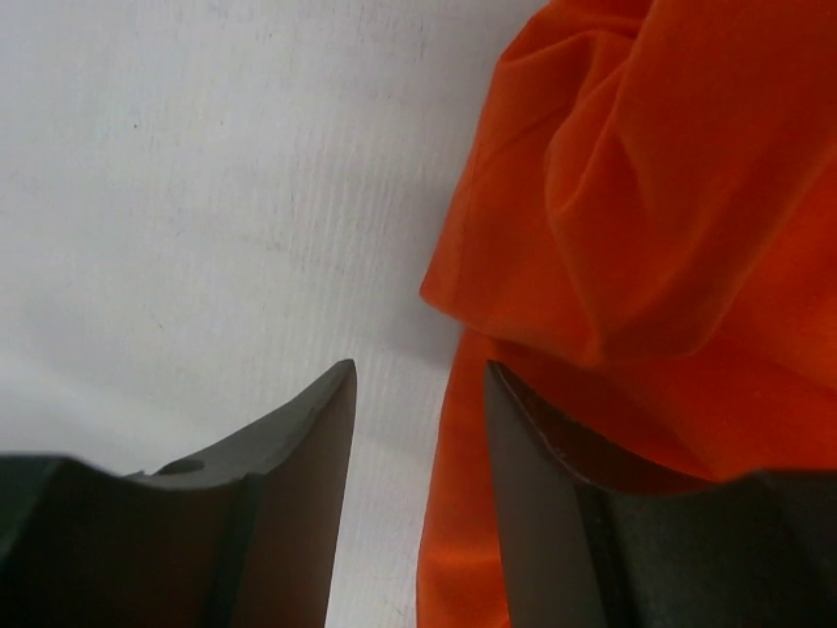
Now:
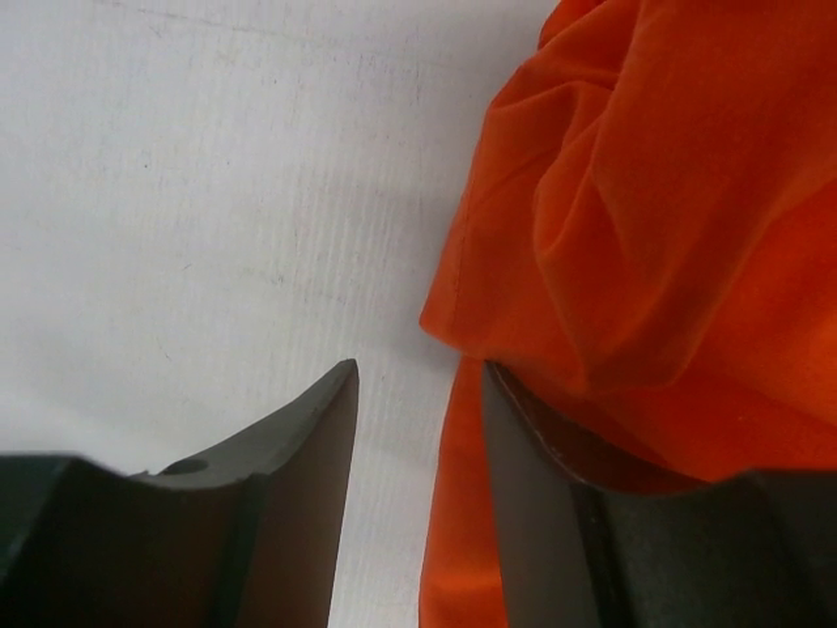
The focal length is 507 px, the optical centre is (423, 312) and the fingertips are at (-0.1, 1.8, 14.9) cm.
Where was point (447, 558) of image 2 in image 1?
[446, 535]
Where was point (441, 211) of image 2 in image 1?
[444, 177]
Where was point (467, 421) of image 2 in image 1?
[468, 397]
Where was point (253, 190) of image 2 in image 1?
[247, 152]
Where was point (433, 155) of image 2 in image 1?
[437, 116]
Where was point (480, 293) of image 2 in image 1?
[484, 262]
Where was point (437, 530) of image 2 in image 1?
[435, 508]
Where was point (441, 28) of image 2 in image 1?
out of view
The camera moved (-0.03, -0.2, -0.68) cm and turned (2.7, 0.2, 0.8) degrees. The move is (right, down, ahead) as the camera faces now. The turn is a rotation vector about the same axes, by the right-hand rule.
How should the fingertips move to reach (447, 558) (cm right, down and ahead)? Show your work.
In image 1: (446, 535)
Lens distortion: small
Corrected for the turn = (446, 535) rotated by (-2.7, -0.2, -0.8) degrees = (448, 564)
Shift in y = 564 - 558 = 6 px, too small to triangulate
Depth by eye: about 16.2 cm
Right of the camera = (x - centre x) * depth / focal length = (447 - 423) * 16.2 / 507 = 0.8 cm
Down from the camera = (y - centre y) * depth / focal length = (558 - 312) * 16.2 / 507 = 7.9 cm
Offset = (right, down, depth) - fingertips = (0.8, 7.9, 16.2) - (-0.1, 1.8, 14.9) = (0.9, 6.1, 1.3) cm
Between the fingers? no
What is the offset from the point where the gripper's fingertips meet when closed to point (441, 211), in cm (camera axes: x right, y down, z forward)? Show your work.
In image 1: (444, 177)
Lens distortion: small
Corrected for the turn = (444, 177) rotated by (-2.7, -0.2, -0.8) degrees = (440, 202)
Shift in y = 202 - 211 = -9 px, too small to triangulate
Depth by eye: about 18.0 cm
Right of the camera = (x - centre x) * depth / focal length = (441 - 423) * 18.0 / 507 = 0.6 cm
Down from the camera = (y - centre y) * depth / focal length = (211 - 312) * 18.0 / 507 = -3.6 cm
Offset = (right, down, depth) - fingertips = (0.6, -3.6, 18.0) - (-0.1, 1.8, 14.9) = (0.7, -5.4, 3.1) cm
Between the fingers? no
